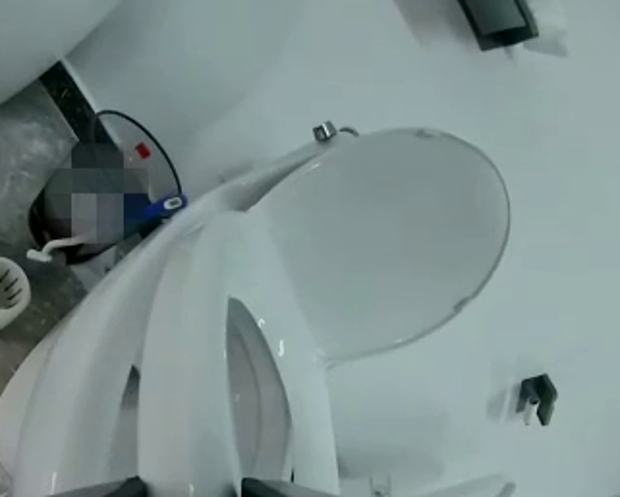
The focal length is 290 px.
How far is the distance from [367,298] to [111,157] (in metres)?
0.552

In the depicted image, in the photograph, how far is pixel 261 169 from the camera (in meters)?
0.450

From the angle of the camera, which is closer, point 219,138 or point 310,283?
point 310,283

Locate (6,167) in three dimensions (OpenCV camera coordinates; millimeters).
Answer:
(-601, -233, 417)

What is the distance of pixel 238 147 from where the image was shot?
729 mm

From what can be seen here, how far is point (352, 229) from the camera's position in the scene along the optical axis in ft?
1.550

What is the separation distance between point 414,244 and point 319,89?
1.365ft

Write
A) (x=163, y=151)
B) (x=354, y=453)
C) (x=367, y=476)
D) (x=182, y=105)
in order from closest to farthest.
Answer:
(x=163, y=151) → (x=182, y=105) → (x=367, y=476) → (x=354, y=453)

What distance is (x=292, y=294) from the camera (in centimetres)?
47.7

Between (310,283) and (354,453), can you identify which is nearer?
(310,283)

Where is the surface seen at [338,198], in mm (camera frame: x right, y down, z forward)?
(42, -72, 454)

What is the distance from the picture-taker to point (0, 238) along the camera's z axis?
350 millimetres

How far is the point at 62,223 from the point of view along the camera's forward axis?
0.419m

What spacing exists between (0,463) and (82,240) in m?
0.393

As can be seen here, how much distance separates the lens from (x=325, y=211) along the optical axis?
0.455 meters

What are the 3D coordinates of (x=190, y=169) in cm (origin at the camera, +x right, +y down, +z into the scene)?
(-29.5, -22.0, 73.9)

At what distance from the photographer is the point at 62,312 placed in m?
0.423

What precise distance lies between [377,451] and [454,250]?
0.986m

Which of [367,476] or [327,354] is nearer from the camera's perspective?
[327,354]

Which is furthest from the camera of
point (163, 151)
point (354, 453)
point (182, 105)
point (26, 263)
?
point (354, 453)

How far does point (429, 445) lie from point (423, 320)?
878 millimetres

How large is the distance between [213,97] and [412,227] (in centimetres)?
53.2

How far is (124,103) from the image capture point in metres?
0.672
